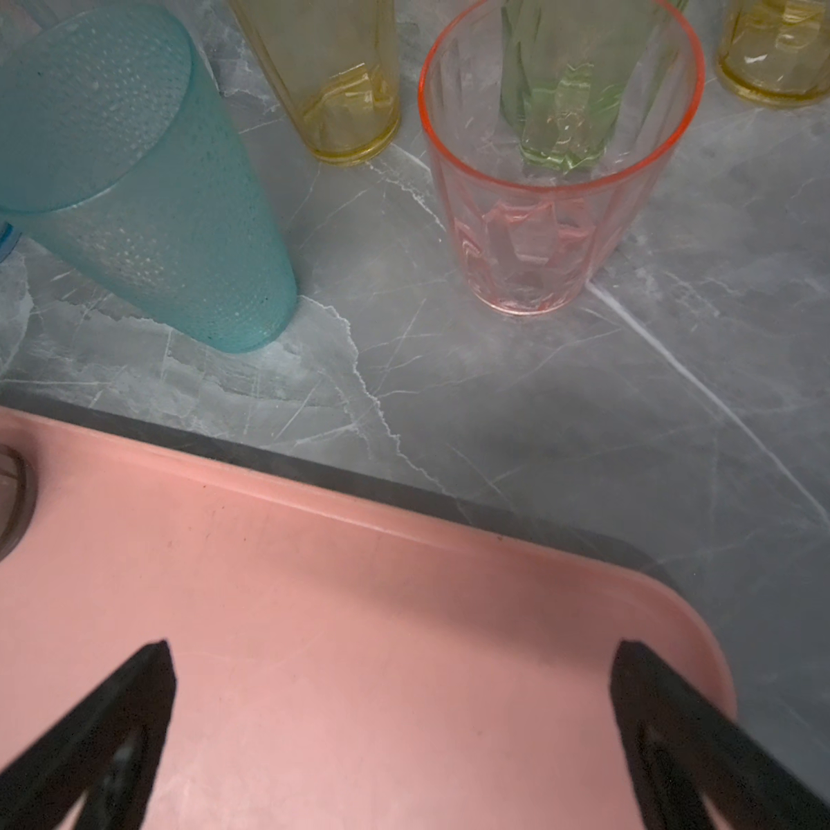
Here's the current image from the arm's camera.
The tray near (392, 647) is the target; the vertical direction the teal tumbler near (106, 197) needs to travel in the image is down.
With the teal tumbler as the reference, the tray near (392, 647) lies to the right in the picture.
